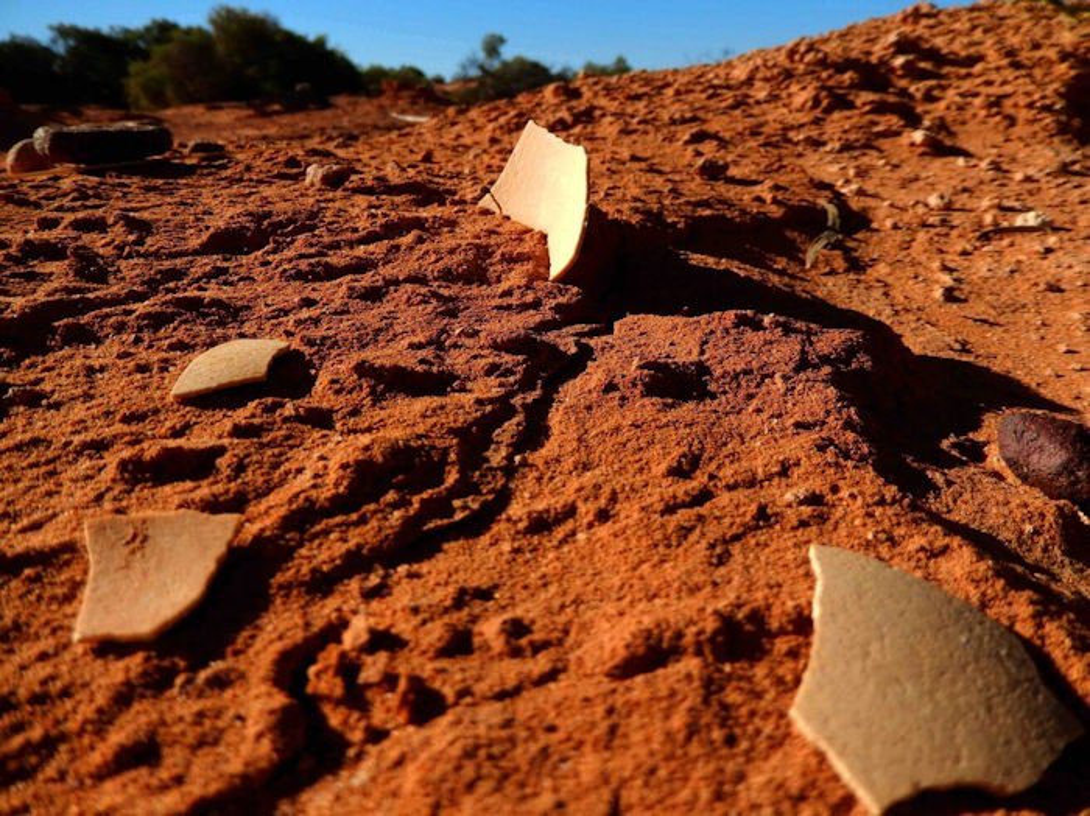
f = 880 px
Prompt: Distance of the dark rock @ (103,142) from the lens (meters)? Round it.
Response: Approximately 0.32 meters.

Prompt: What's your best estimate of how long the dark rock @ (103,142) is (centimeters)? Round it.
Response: It's about 5 centimeters long.

